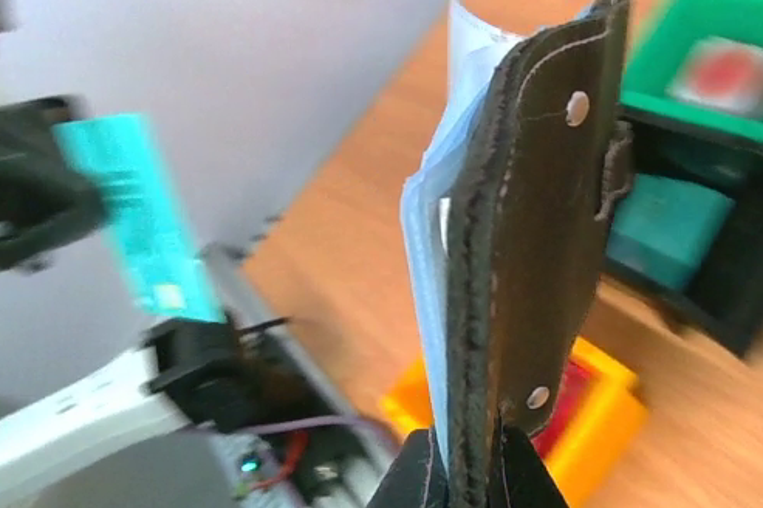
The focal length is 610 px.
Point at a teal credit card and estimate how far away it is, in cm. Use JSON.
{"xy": [113, 147], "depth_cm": 22.7}
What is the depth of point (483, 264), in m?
0.072
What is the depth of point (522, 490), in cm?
7.0
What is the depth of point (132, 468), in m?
0.662
